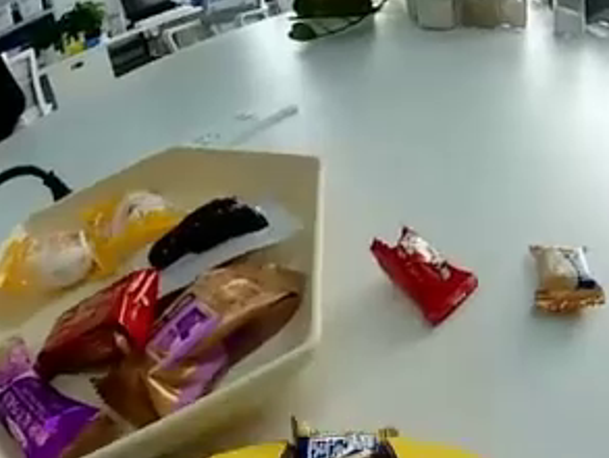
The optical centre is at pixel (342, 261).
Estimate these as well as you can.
If the camera's axes are x right, y down, z forward, what are the coordinates of the small brown wrapped snack relative to the camera, in cm?
=> (0.0, 5.6, 11.0)
